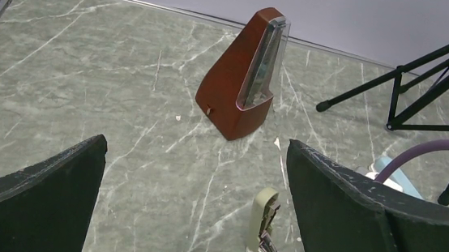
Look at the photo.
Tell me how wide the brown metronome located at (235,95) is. 9.7cm
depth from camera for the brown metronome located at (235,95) 47.6cm
